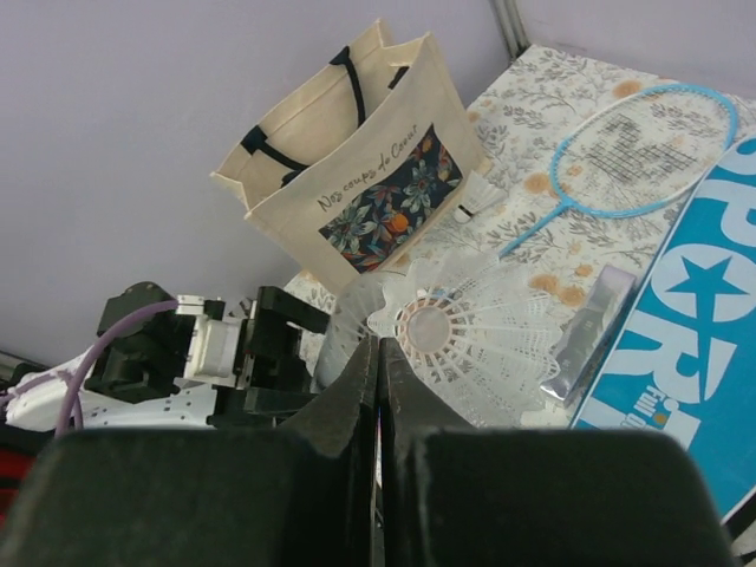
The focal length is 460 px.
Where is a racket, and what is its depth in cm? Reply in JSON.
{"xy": [644, 150], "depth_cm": 64.0}
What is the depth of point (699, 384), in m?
0.468
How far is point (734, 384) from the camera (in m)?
0.454
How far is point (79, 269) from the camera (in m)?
0.716
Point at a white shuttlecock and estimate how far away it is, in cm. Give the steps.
Location: (481, 194)
Edges: (463, 222), (490, 182)
Size in pixels = sqrt((490 - 463)^2 + (222 - 182)^2) = 48 px
Real size ≈ 7.8 cm
Depth = focal length * real size / size in pixels = 460 * 7.8 / 48 = 74.8 cm
